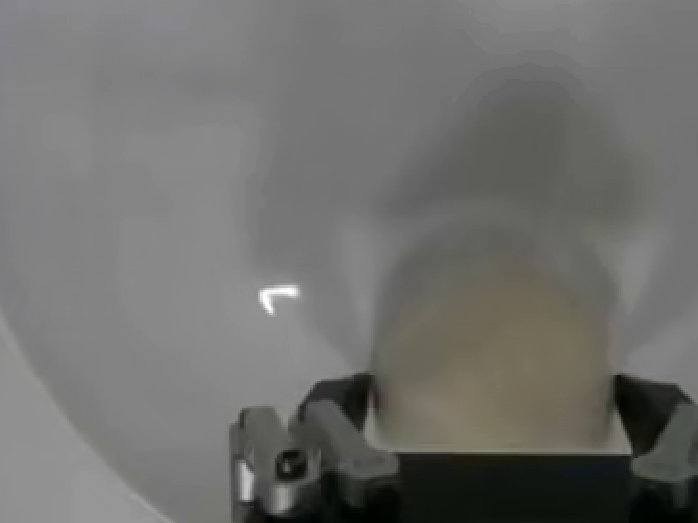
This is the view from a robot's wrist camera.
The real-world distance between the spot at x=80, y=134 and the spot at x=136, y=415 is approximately 9.1 centimeters.
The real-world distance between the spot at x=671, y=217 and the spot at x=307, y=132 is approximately 12.7 centimeters.
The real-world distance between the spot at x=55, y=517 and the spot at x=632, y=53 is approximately 24.9 centimeters.
